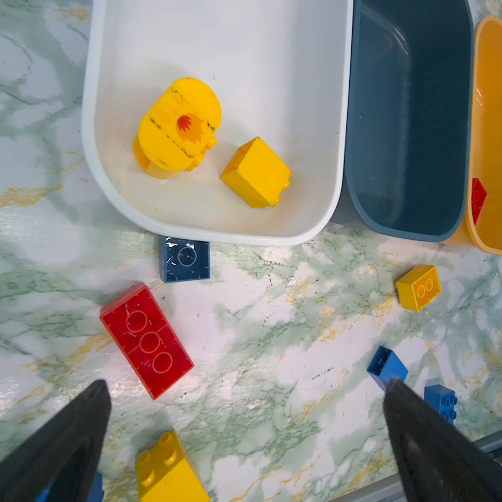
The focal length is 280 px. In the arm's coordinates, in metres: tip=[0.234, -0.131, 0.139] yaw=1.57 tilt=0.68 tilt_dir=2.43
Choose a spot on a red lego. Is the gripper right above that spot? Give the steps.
Red lego: at (134, 319)
Spot straight below the gripper: (166, 320)
Offset right in the picture ≈ -0.020 m
Offset up in the picture ≈ 0.002 m
Picture right, in the arm's axes = (cos(yaw), sin(yaw)) = (cos(1.57), sin(1.57)) = (0.001, 1.000)
Picture up, in the arm's axes = (-sin(yaw), cos(yaw)) = (-1.000, 0.001)
Move = offset right × picture right + offset up × picture up = -0.020 × (0.001, 1.000) + 0.002 × (-1.000, 0.001) = (-0.002, -0.020) m
New position = tip + move = (0.234, -0.131) + (-0.002, -0.020) = (0.232, -0.151) m
Length of the move = √((-0.002)² + (-0.020)²) = 0.02010 m
Lined up (within 0.02 m)? 0.02010 ≥ 0.02, so no
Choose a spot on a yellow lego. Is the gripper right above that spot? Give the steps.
Yellow lego: at (257, 173)
Spot straight below the gripper: (166, 320)
Offset right in the picture ≈ 0.063 m
Offset up in the picture ≈ 0.096 m
Picture right, in the arm's axes = (cos(yaw), sin(yaw)) = (cos(1.57), sin(1.57)) = (0.001, 1.000)
Picture up, in the arm's axes = (-sin(yaw), cos(yaw)) = (-1.000, 0.001)
Move = offset right × picture right + offset up × picture up = 0.063 × (0.001, 1.000) + 0.096 × (-1.000, 0.001) = (-0.096, 0.063) m
New position = tip + move = (0.234, -0.131) + (-0.096, 0.063) = (0.138, -0.068) m
Length of the move = √((-0.096)² + 0.063²) = 0.115 m
Lined up (within 0.02 m)? 0.115 ≥ 0.02, so no
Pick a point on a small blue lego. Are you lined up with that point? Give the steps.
Small blue lego: at (385, 368)
Spot straight below the gripper: (166, 320)
Offset right in the picture ≈ 0.229 m
Offset up in the picture ≈ -0.077 m
Picture right, in the arm's axes = (cos(yaw), sin(yaw)) = (cos(1.57), sin(1.57)) = (0.001, 1.000)
Picture up, in the arm's axes = (-sin(yaw), cos(yaw)) = (-1.000, 0.001)
Move = offset right × picture right + offset up × picture up = 0.229 × (0.001, 1.000) + (-0.077) × (-1.000, 0.001) = (0.077, 0.229) m
New position = tip + move = (0.234, -0.131) + (0.077, 0.229) = (0.311, 0.098) m
Length of the move = √(0.077² + 0.229²) = 0.242 m
Lined up (within 0.02 m)? 0.242 ≥ 0.02, so no
